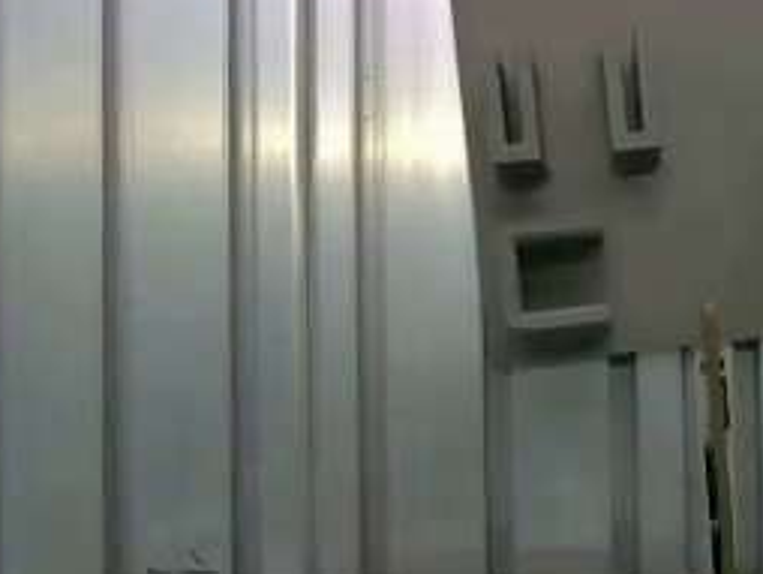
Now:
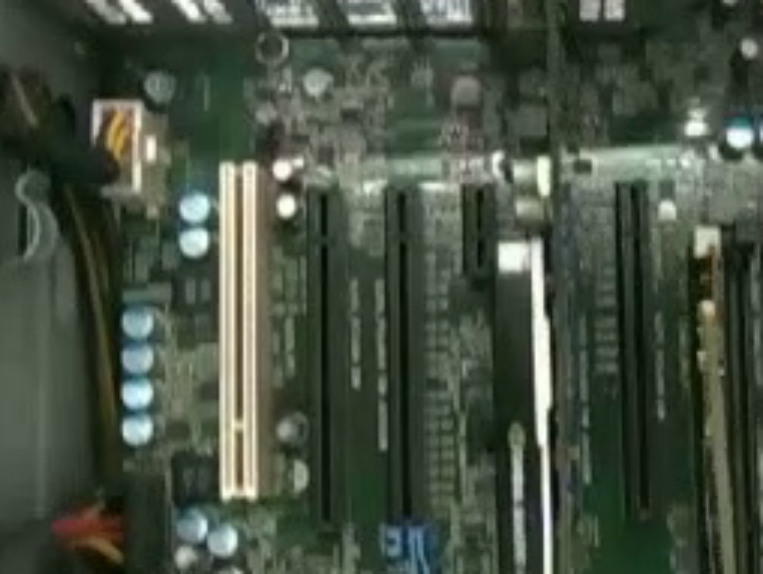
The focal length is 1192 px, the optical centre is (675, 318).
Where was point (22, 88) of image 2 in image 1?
out of view
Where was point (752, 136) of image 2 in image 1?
out of view
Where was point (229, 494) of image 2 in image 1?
out of view
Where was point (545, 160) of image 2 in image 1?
out of view
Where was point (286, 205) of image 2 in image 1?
out of view
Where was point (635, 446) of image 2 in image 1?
out of view
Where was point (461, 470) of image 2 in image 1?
out of view
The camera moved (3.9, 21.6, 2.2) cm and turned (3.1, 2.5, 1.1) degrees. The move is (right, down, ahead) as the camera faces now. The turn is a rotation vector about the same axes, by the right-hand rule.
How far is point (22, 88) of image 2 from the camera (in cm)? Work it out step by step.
Same point in image 1: out of view, so can't triangulate
Depth by eye ≈ 26.0 cm
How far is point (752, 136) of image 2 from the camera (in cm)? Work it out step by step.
Same point in image 1: out of view, so can't triangulate
Depth by eye ≈ 33.0 cm
